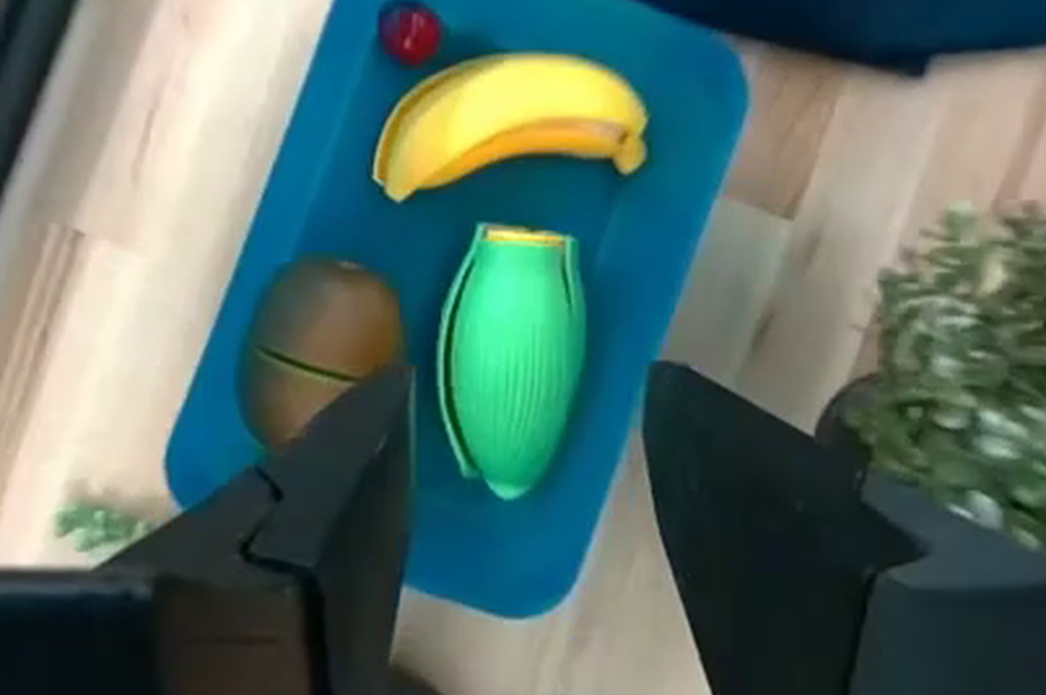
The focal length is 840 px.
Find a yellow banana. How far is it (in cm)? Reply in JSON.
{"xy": [510, 115], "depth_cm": 28.0}
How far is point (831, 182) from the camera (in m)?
0.336
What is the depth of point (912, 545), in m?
0.062
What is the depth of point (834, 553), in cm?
6.3
